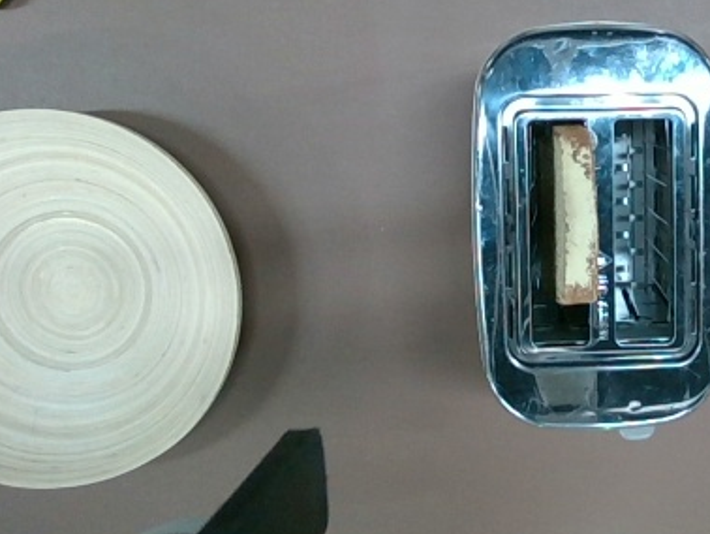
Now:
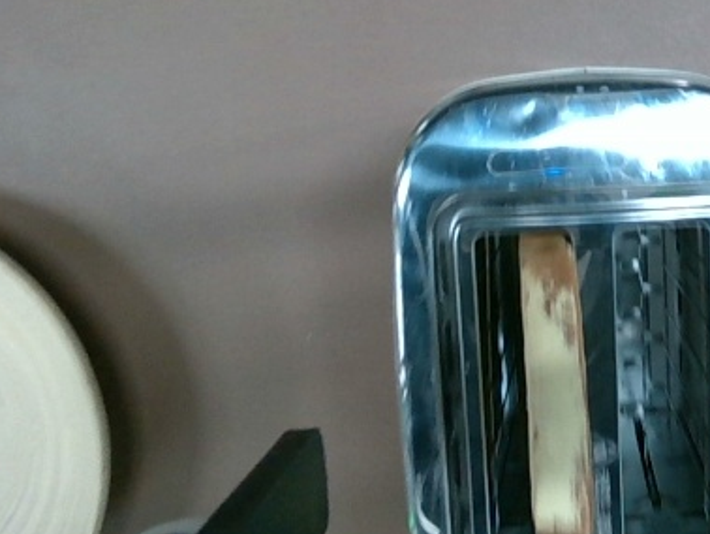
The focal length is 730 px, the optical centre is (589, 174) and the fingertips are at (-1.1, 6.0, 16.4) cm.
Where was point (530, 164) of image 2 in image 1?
[563, 78]
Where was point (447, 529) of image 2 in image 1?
[504, 307]
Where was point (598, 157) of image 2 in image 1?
[605, 74]
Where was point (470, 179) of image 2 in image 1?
[526, 85]
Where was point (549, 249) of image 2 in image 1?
[574, 128]
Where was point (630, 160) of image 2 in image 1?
[625, 77]
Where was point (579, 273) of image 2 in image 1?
[593, 142]
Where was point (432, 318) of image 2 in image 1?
[499, 174]
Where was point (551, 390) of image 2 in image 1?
[576, 201]
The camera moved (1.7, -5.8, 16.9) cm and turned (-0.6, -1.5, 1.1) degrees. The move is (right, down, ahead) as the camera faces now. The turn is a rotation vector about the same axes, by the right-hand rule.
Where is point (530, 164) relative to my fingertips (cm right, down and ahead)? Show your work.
Match in image 1: (563, 78)
Lens distortion: small
Without the rotation = (563, 78) rotated by (0.6, 1.5, -1.1) degrees = (580, 71)
Parallax in y = 71 − 164 = -93 px
Pixels from centre = 71 − 174 = -103 px
Depth = (focal length × move down − pixels from centre × move ahead) / parallax = (730 × (-5.8) − (-103) × 16.9) / (-93) = (-4234 − (-1740.7)) / (-93) = -2493.3 / (-93) = 26.8 cm
Right of the camera = (x − centre x) × depth / focal length = (530 − 589) × 26.8 / 730 = -2.2 cm
Down from the camera = (y − centre y) × depth / focal length = (164 − 174) × 26.8 / 730 = -0.4 cm
From the fingertips = (right, down, depth) − fingertips = (-2.2, -0.4, 26.8) − (-1.1, 6.0, 16.4) = (-1.1, -6.4, 10.4) cm
Would the fingertips close on that exact spot? no
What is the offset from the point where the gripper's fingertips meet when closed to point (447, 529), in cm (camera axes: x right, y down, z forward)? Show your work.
Match in image 1: (504, 307)
Lens distortion: small
Without the rotation = (504, 307) rotated by (0.6, 1.5, -1.1) degrees = (526, 300)
Parallax in y = 300 − 529 = -229 px
Pixels from centre = 300 − 174 = 126 px
Depth = (focal length × move down − pixels from centre × move ahead) / parallax = (730 × (-5.8) − 126 × 16.9) / (-229) = (-4234 − 2129.4) / (-229) = -6363.4 / (-229) = 27.8 cm
Right of the camera ≈ -5.4 cm
Down from the camera ≈ 13.7 cm
From the fingertips = (right, down, depth) − fingertips = (-5.4, 13.7, 27.8) − (-1.1, 6.0, 16.4) = (-4.3, 7.7, 11.4) cm
Would the fingertips close on that exact spot? no
